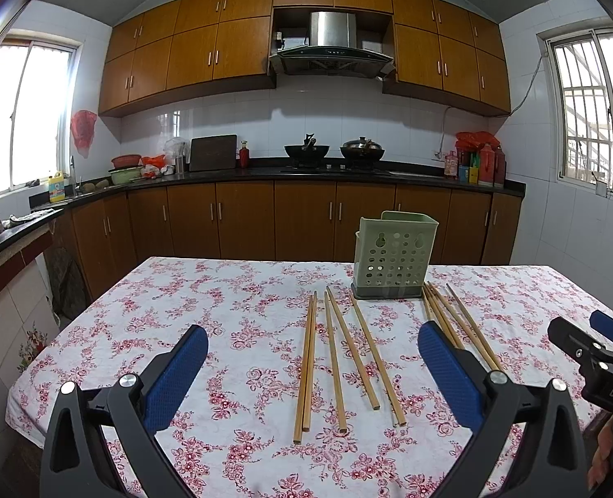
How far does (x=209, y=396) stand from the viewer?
8.77 inches

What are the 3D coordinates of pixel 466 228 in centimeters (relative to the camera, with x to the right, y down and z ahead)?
(115.2, -15.0, 156.2)

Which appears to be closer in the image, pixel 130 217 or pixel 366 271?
pixel 366 271

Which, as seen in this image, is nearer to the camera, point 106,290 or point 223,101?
point 106,290

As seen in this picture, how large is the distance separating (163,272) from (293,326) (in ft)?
1.09

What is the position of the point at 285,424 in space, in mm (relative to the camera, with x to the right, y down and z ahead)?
(-21, 168, 200)

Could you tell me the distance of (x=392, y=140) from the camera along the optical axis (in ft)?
6.22

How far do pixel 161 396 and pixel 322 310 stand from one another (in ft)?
1.12

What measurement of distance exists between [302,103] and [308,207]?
96.8 centimetres

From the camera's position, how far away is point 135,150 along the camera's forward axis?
192.5cm

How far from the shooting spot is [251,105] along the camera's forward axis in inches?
71.88

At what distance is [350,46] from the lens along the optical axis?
4.539 feet

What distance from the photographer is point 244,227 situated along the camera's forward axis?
1590 mm

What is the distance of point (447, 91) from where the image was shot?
1413 mm

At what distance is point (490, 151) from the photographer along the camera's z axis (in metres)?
1.51

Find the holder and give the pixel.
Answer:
[393, 258]

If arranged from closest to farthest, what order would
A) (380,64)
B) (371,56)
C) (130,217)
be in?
(371,56) < (380,64) < (130,217)

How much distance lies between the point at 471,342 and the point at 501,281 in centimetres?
29.8
